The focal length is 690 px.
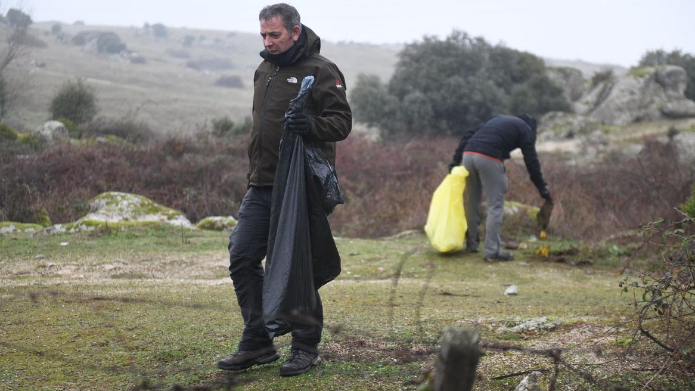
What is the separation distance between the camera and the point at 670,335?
13.7 ft

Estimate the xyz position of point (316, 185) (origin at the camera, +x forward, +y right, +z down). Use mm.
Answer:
(3855, -175, -55)

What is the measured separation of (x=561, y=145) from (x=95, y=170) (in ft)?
58.1

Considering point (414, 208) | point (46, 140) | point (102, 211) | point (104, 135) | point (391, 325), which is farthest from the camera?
point (104, 135)

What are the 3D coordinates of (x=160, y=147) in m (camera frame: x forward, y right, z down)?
(17.10, -4.65, -1.19)

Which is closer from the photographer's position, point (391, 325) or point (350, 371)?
point (350, 371)

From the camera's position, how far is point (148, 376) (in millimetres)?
3704

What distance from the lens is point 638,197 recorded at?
44.0 feet

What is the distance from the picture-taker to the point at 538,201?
13.9 meters

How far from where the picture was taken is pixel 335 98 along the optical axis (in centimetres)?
400

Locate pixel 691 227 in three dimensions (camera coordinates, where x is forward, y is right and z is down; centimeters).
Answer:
(998, 499, 46)

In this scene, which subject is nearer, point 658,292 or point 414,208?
point 658,292

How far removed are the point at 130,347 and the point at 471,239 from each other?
20.8ft

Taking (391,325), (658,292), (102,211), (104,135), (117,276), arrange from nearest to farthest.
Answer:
1. (658,292)
2. (391,325)
3. (117,276)
4. (102,211)
5. (104,135)

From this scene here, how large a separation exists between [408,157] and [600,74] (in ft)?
65.0

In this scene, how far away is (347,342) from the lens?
14.8 feet

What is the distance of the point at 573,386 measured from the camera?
3.57m

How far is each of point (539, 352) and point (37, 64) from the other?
49073mm

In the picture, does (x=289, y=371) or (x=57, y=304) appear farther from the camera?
(x=57, y=304)

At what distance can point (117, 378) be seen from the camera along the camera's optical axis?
374 centimetres

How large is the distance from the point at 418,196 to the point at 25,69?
15.8m

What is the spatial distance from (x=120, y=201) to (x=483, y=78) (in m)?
20.0

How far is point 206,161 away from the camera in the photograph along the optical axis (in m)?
16.2
